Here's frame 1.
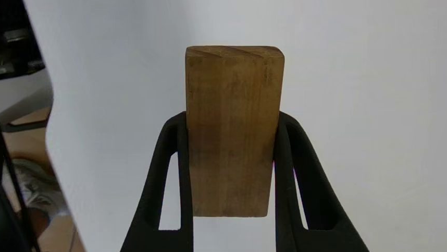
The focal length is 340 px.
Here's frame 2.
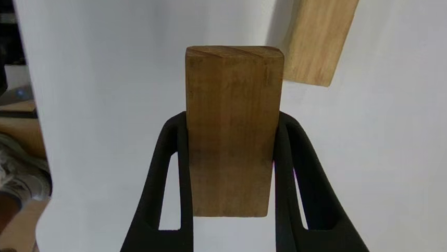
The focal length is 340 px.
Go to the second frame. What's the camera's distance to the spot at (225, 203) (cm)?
12.5 cm
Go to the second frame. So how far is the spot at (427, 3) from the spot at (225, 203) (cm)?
22.1 cm
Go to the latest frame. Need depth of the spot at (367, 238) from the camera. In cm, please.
33.4 cm
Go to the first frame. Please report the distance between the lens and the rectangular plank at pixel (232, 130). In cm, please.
10.2 cm
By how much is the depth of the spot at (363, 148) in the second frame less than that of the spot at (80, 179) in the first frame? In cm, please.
4.9 cm
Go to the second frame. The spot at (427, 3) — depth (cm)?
25.0 cm
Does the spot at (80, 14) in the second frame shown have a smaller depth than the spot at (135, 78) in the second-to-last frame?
yes
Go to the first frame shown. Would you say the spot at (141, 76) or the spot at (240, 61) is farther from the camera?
the spot at (141, 76)
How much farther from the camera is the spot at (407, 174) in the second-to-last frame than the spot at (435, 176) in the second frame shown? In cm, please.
7.9 cm
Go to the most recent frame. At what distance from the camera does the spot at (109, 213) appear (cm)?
29.4 cm
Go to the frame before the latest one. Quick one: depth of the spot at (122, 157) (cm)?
33.9 cm
